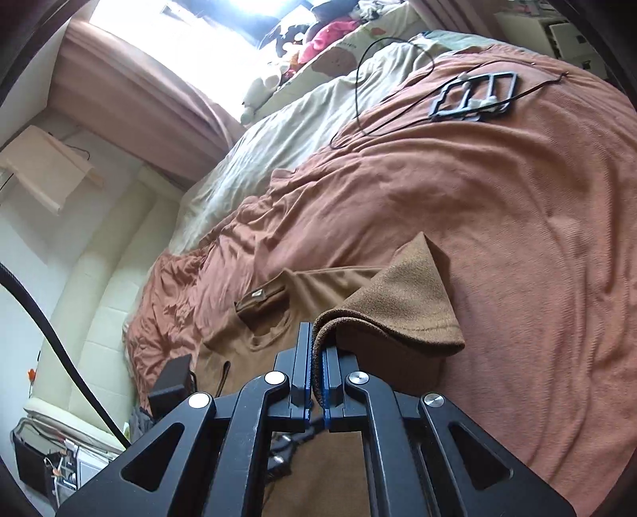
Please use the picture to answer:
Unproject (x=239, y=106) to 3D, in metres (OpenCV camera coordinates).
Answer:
(-0.437, -0.907, 1.165)

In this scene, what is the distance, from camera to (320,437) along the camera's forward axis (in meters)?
0.163

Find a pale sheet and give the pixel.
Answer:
(286, 135)

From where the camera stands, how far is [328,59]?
930 mm

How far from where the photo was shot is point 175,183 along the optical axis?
1520 mm

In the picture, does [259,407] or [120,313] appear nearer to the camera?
[259,407]

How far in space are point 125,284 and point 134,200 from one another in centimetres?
61.8

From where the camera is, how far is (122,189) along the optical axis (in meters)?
1.301

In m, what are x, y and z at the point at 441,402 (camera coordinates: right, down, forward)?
(0.040, 0.043, 0.068)

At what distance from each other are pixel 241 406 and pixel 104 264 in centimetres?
155.5

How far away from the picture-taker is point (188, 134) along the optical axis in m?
1.187

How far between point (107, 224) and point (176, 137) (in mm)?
677

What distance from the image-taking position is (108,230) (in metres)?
1.159

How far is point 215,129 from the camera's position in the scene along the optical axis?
1.131 meters

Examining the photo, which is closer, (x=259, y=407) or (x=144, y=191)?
(x=259, y=407)

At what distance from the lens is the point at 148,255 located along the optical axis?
4.180ft

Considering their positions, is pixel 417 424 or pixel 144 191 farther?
pixel 144 191

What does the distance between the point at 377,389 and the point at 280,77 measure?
145.2cm
